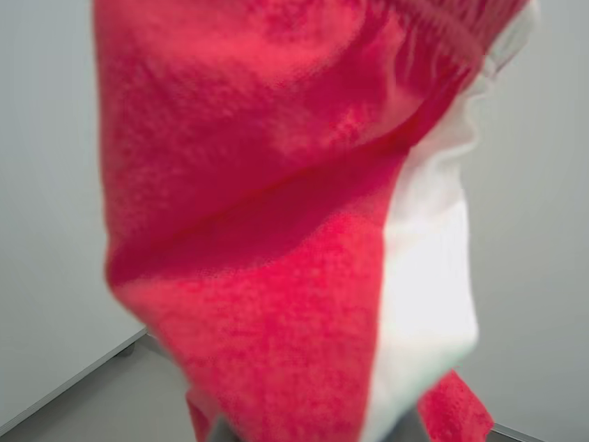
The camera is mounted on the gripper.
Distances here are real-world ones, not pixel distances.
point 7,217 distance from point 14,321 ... 16.6cm
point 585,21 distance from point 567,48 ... 3.4cm
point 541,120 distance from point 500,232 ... 17.0cm
